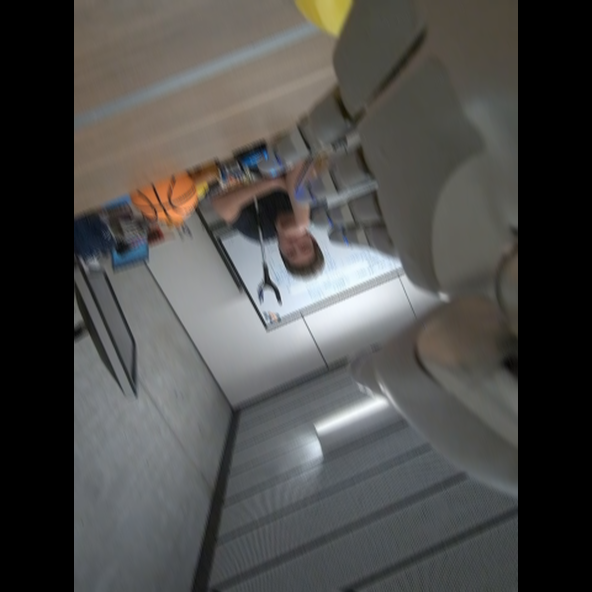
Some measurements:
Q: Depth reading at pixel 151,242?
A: roughly 1.95 metres
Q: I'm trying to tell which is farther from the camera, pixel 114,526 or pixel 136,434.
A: pixel 136,434
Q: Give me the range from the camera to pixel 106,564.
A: roughly 1.19 metres
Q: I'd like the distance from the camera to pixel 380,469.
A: roughly 1.61 metres
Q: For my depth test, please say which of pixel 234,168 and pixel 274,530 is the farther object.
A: pixel 274,530
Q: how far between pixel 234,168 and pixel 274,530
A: roughly 1.75 metres
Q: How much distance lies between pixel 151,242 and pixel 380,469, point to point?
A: roughly 1.94 metres
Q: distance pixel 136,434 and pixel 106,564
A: roughly 0.48 metres
